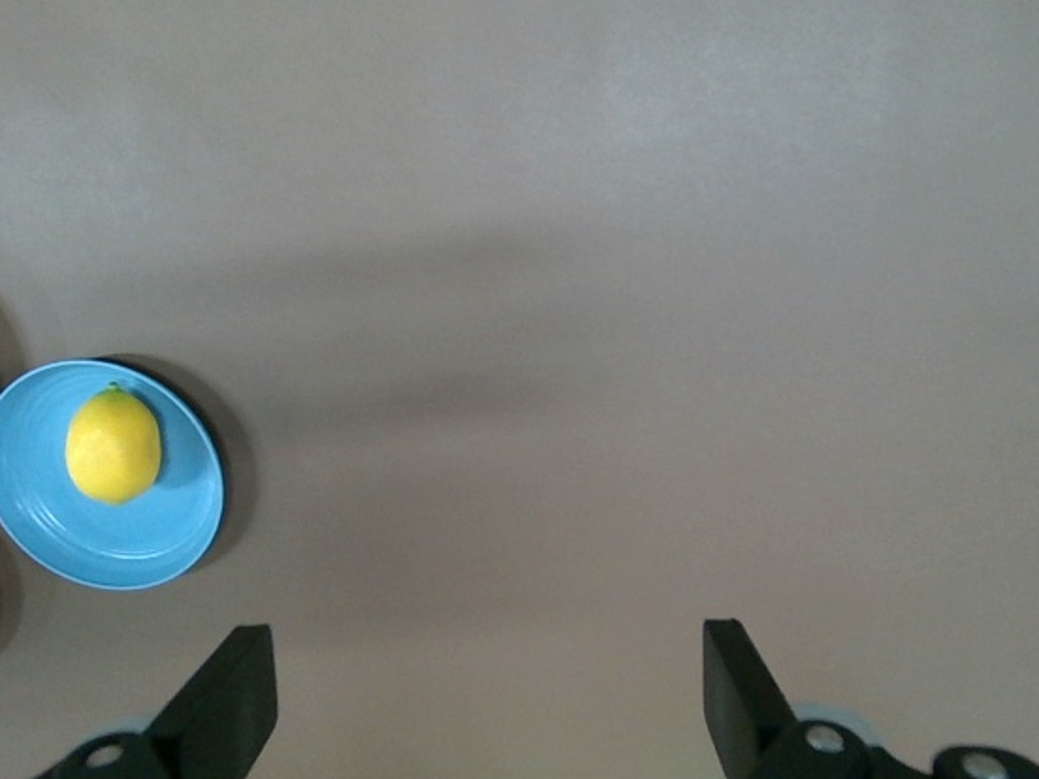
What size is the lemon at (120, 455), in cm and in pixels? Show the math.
True size ≈ 7.5 cm
Endpoints: (77, 412), (150, 485)
Size in the image = √((150 - 77)² + (485 - 412)²) = 103 px
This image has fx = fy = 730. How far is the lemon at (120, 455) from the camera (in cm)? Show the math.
Distance = focal length · true size / size in the image = 730 · 7.5 / 103 = 53.2 cm
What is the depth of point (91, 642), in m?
0.653
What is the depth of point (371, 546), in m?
0.614
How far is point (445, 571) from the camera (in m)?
0.616
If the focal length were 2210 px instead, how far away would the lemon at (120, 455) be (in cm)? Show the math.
Distance = focal length · true size / size in the image = 2210 · 7.5 / 103 = 160.9 cm
